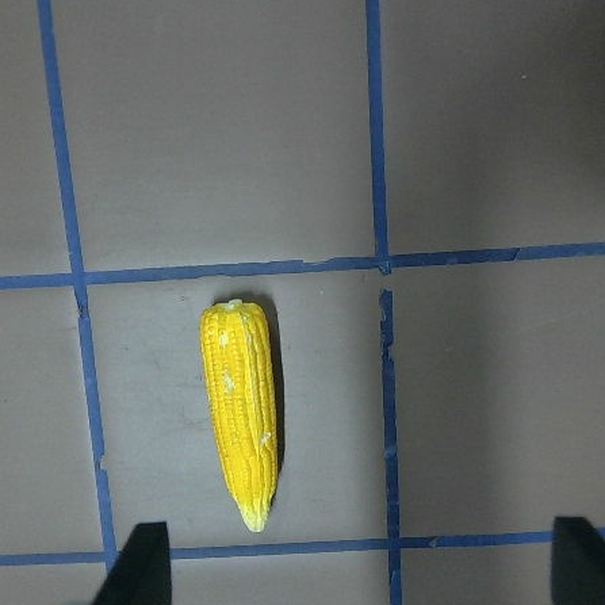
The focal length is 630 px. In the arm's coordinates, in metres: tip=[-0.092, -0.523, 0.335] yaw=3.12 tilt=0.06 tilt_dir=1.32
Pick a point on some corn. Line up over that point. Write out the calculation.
Corn: pixel (236, 340)
Spot straight below the gripper: (328, 310)
Offset right in the image ≈ -0.068 m
Offset up in the image ≈ -0.012 m
Image right, in the arm's axes = (cos(yaw), sin(yaw)) = (cos(3.12), sin(3.12)) = (-1.000, 0.022)
Image up, in the arm's axes = (-sin(yaw), cos(yaw)) = (-0.022, -1.000)
Move = offset right · image right + offset up · image up = -0.068 · (-1.000, 0.022) + (-0.012) · (-0.022, -1.000) = (0.068, 0.011) m
New position = tip + move = (-0.092, -0.523) + (0.068, 0.011) = (-0.024, -0.512) m
Length of the move = √(0.068² + 0.011²) = 0.069 m
Already lined up (within 0.02 m)? 0.069 ≥ 0.02, so no
